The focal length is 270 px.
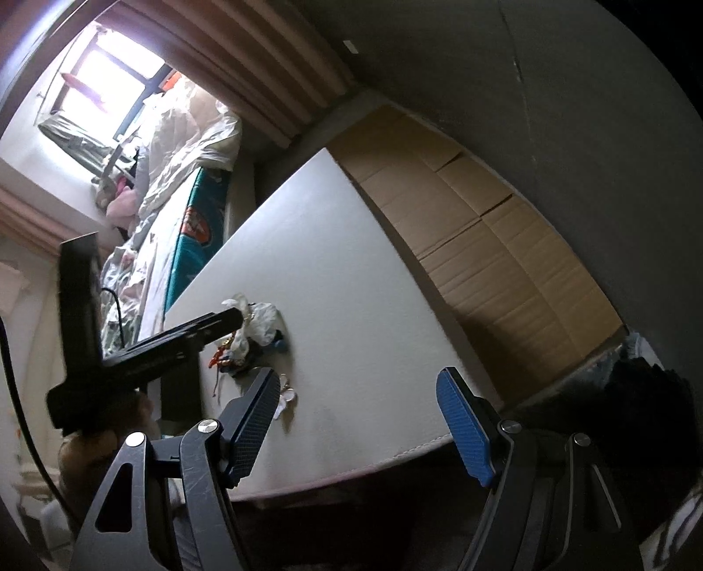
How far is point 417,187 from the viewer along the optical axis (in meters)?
0.807

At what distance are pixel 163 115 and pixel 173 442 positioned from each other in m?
1.924

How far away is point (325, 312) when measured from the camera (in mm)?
224

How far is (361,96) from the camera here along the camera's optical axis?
1.287 m

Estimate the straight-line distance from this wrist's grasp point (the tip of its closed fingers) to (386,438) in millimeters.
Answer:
60

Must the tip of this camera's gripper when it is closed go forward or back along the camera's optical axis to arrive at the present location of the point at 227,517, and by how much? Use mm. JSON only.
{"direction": "back", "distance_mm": 89}

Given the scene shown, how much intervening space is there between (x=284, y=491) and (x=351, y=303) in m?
0.168

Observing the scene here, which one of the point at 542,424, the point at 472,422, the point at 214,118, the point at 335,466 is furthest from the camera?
the point at 214,118

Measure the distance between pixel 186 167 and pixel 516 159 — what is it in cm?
124.1

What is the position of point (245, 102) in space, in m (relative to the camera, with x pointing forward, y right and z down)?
(1.054, -0.578, -1.057)

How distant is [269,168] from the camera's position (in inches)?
56.59

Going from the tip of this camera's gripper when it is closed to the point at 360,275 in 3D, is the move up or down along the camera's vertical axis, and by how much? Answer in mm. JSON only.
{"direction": "up", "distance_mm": 58}

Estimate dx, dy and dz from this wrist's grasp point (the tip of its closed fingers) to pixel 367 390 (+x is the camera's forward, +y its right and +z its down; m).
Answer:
(0.048, 0.007, 0.023)

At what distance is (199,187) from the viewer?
81.4 centimetres

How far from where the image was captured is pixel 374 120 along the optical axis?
1.105 m

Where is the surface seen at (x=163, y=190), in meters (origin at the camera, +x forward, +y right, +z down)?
(1.004, -0.942, -0.553)

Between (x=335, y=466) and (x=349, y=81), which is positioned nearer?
(x=335, y=466)

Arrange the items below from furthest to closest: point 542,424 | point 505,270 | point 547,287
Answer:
point 505,270 → point 547,287 → point 542,424

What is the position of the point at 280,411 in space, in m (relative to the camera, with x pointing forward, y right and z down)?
(0.211, -0.063, 0.093)

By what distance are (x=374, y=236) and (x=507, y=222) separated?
564 millimetres

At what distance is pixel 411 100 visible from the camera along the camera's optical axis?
0.863m

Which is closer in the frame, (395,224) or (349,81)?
(395,224)

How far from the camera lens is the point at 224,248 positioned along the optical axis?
39.0 cm

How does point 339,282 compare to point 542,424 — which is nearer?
point 339,282

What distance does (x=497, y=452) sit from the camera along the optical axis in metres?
0.065

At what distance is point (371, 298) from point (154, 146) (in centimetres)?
184.5

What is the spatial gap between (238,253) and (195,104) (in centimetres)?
154.4
